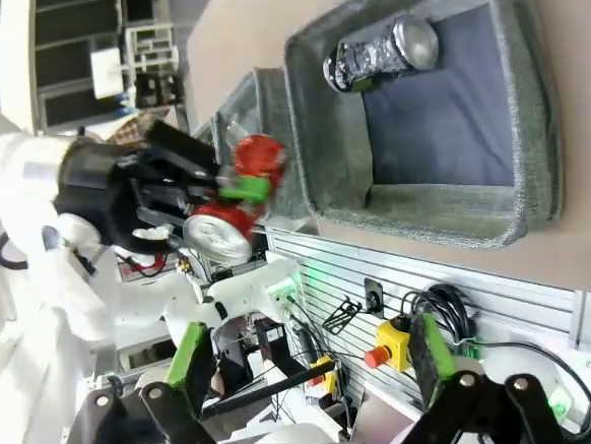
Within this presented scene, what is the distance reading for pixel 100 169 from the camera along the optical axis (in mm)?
272

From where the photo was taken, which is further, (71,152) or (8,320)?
(8,320)

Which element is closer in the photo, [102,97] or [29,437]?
[29,437]

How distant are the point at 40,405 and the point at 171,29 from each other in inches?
185.12

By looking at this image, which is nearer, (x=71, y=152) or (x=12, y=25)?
(x=71, y=152)

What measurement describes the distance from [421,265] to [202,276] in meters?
2.122

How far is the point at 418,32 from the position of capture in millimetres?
290

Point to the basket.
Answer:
[433,215]

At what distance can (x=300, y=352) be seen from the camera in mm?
1119

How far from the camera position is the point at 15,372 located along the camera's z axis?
219.4 cm

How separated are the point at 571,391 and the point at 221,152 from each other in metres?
0.738

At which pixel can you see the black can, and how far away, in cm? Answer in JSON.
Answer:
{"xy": [382, 51], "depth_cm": 30.9}

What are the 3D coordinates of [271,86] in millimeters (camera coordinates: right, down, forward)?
(-32, -182, 473)

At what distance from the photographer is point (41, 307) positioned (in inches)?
131.76

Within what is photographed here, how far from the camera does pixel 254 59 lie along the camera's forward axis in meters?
0.685

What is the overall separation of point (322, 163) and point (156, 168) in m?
0.225

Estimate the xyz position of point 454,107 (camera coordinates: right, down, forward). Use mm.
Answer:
(149, -108, 312)

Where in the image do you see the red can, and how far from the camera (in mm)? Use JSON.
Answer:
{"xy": [255, 165], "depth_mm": 320}

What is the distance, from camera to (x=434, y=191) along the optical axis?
14.19 inches

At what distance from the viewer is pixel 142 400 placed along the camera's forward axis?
0.094 meters
